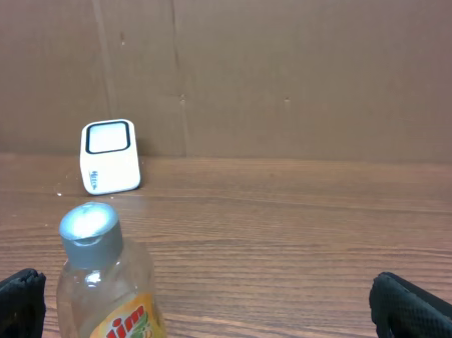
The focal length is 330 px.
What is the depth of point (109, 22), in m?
0.571
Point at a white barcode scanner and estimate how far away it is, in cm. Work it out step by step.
Position in the image: (110, 170)
Edges: (80, 160), (136, 153)
Span in pixels = sqrt((136 - 80)**2 + (160 - 153)**2) = 56 px
Real span ~ 8.6 cm
Depth = focal length * real span / span in pixels = 330 * 8.6 / 56 = 50.7 cm
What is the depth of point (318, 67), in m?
0.544
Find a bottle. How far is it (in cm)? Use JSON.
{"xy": [110, 319], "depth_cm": 17.8}
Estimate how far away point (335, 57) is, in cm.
53.3
